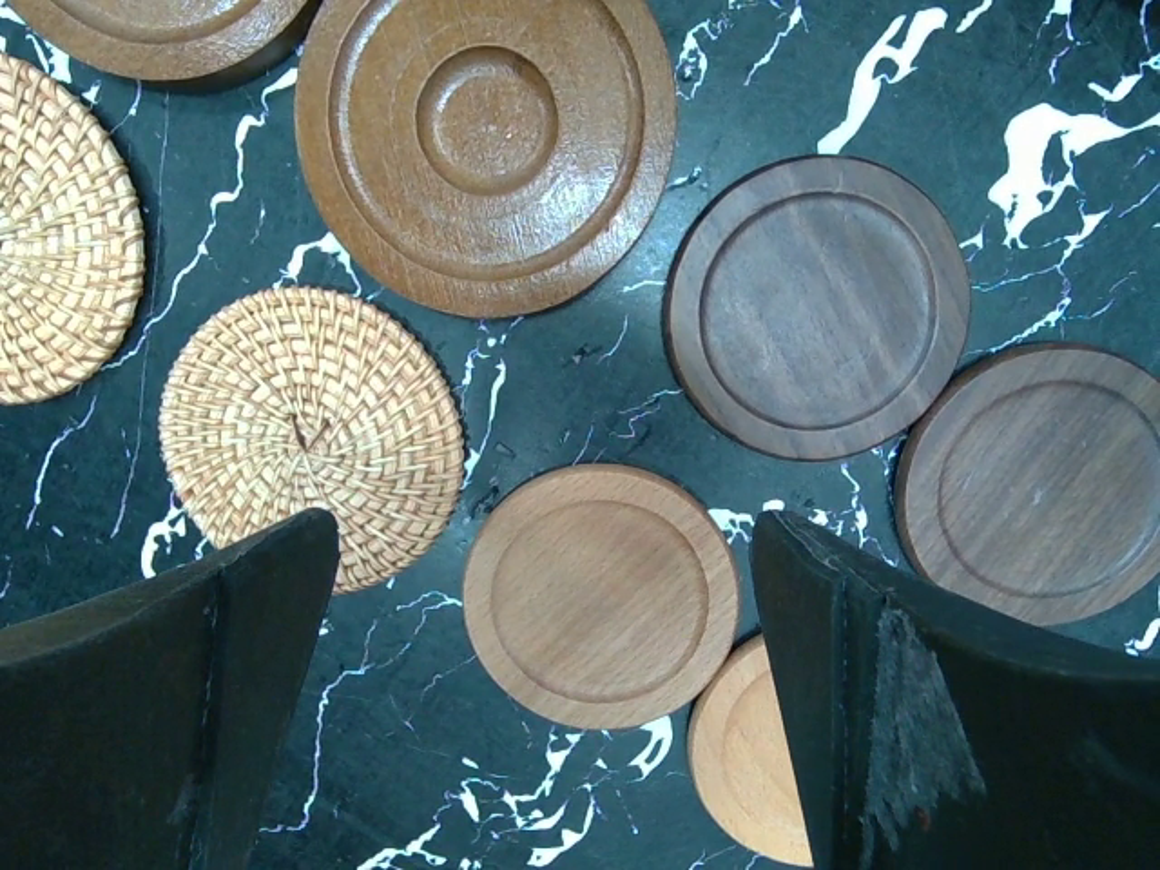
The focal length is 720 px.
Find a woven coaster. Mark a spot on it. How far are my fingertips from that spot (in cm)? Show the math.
Where the fingertips would meet: at (542, 522), depth ≈ 14.9 cm
Woven coaster: at (303, 403), depth ≈ 22.3 cm
Ahead = object depth - fingertip depth = 22.3 - 14.9 = 7.4 cm
Right of the fingertips ≈ -7.9 cm
Down from the fingertips ≈ -2.9 cm
Distance = √(ahead² + right² + down²) = √(7.4² + (-7.9)² + (-2.9)²) = 11.2 cm
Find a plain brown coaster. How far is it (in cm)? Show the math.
Location: (602, 606)
Edges: (464, 597), (738, 597)
Size in pixels = 738 - 464 = 274 px
True size ≈ 8.7 cm
Distance from the camera = focal length · true size / size in pixels = 720 · 8.7 / 274 = 22.9 cm
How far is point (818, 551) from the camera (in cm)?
11.4
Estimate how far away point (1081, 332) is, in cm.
21.4
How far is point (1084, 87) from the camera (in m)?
0.20
